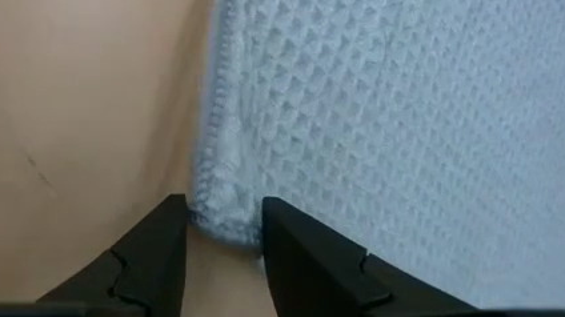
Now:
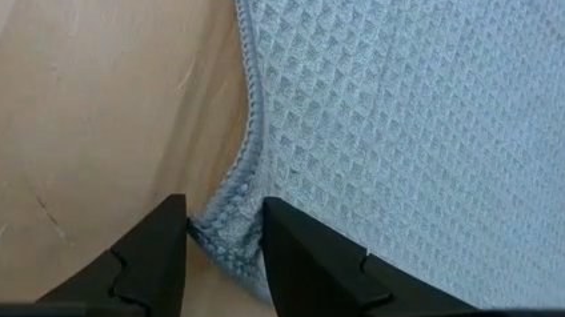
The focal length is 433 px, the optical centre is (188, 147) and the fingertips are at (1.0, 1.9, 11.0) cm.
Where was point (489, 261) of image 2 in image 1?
[487, 239]
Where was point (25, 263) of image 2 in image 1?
[15, 224]
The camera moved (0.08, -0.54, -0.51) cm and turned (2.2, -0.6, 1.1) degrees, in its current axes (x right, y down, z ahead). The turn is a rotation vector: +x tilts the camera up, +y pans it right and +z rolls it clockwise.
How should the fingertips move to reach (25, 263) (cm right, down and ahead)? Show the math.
Same point in image 1: (15, 224)
Lens distortion: small
Without the rotation = (15, 224) rotated by (-2.2, 0.6, -1.1) degrees = (21, 244)
Parallax in y = 244 - 263 = -19 px
Pixels from centre = 244 - 147 = 97 px
Depth = (focal length × move down - pixels from centre × move ahead) / parallax = (433 × (-0.54) - 97 × (-0.51)) / (-19) = (-233.82 - (-49.47)) / (-19) = -184.35 / (-19) = 9.7 cm
Right of the camera = (x - centre x) × depth / focal length = (25 - 188) × 9.7 / 433 = -3.7 cm
Down from the camera = (y - centre y) × depth / focal length = (263 - 147) × 9.7 / 433 = 2.6 cm
Offset = (right, down, depth) - fingertips = (-3.7, 2.6, 9.7) - (1.0, 1.9, 11.0) = (-4.7, 0.7, -1.3) cm
Between the fingers? maybe
